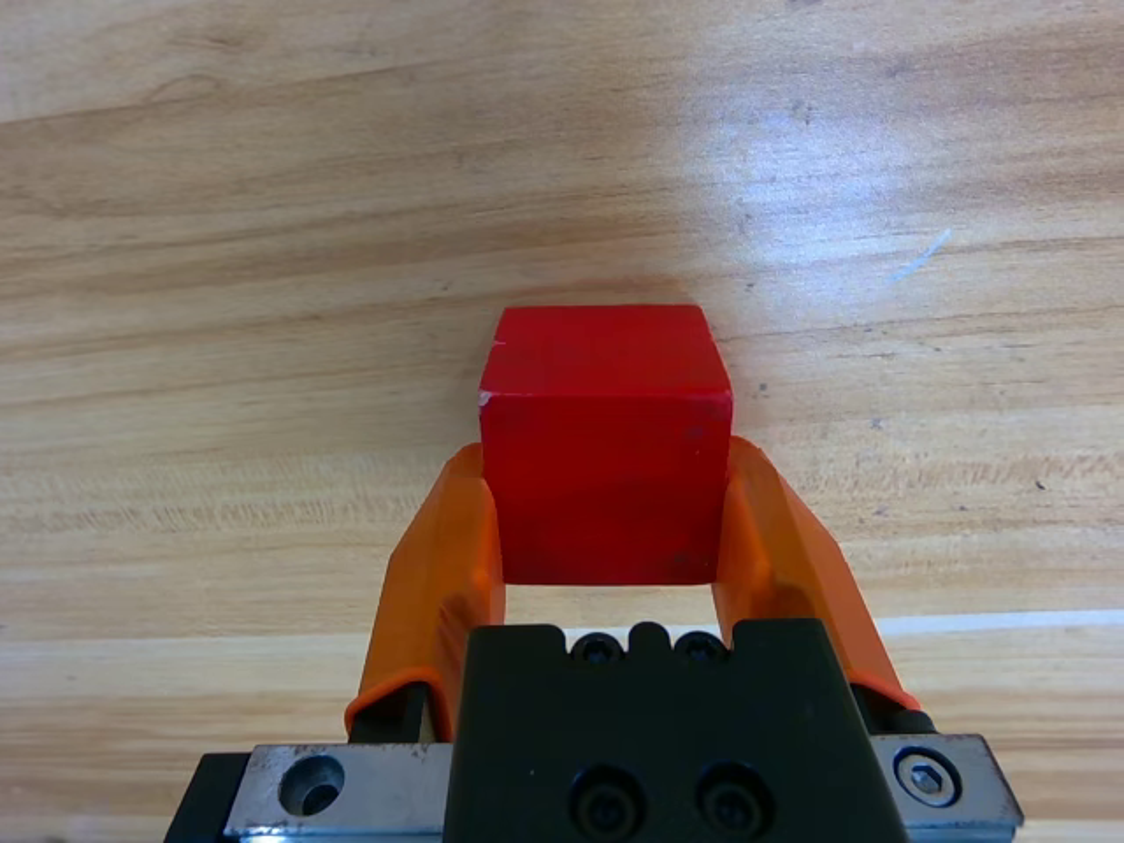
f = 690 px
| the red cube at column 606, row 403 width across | 4.0 centimetres |
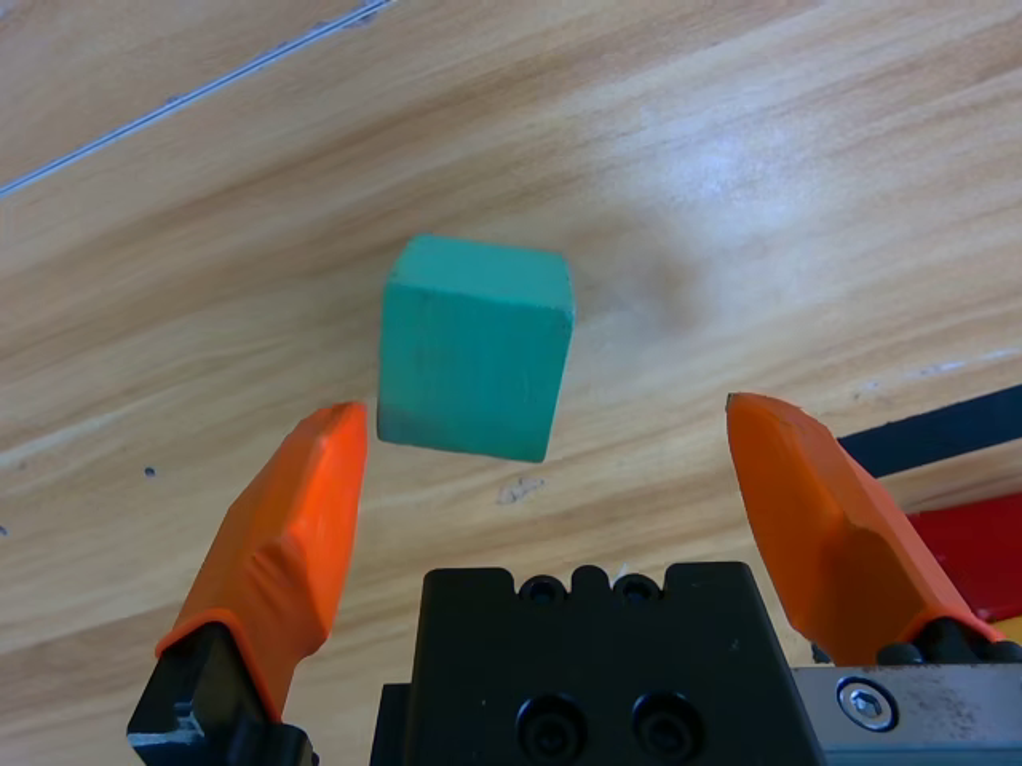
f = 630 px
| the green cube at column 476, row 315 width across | 4.0 centimetres |
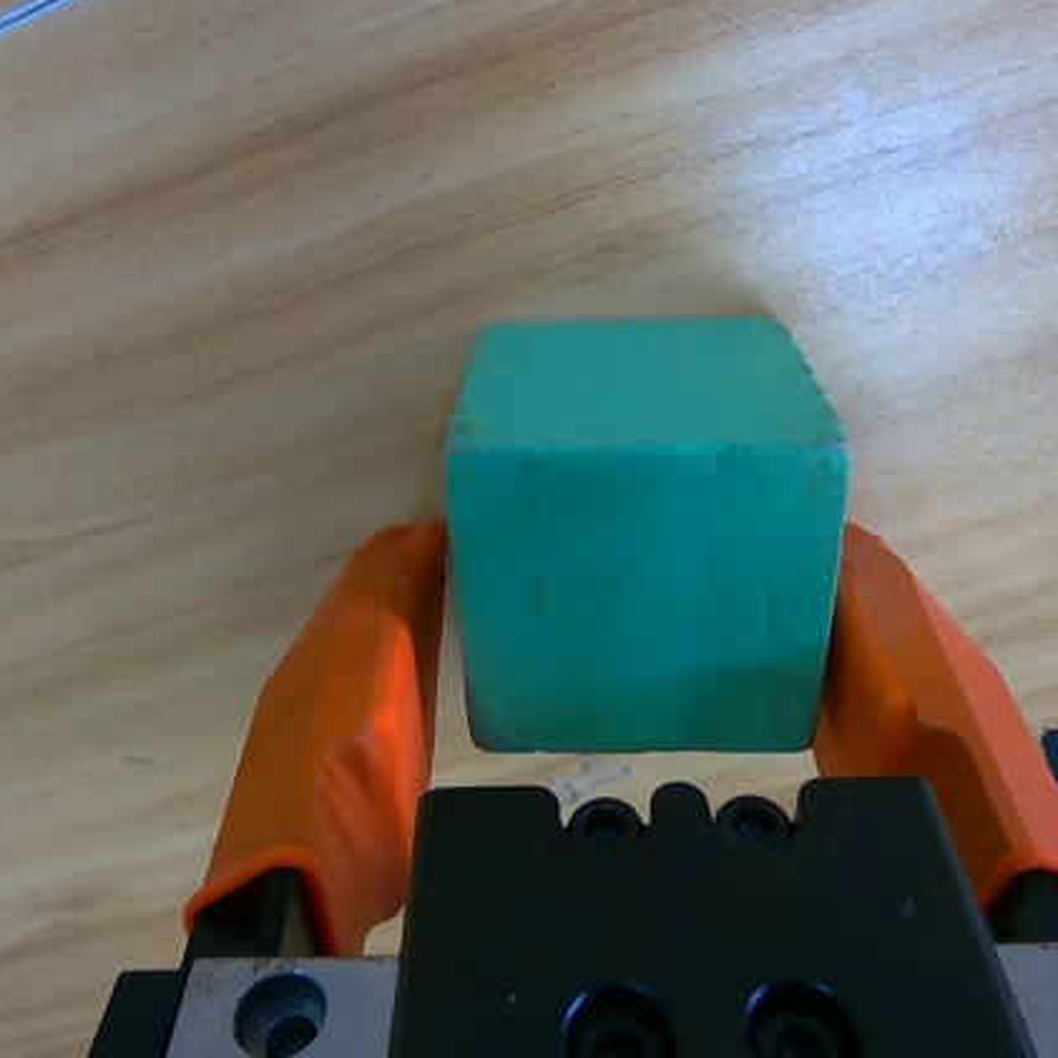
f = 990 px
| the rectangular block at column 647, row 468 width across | 3.9 centimetres |
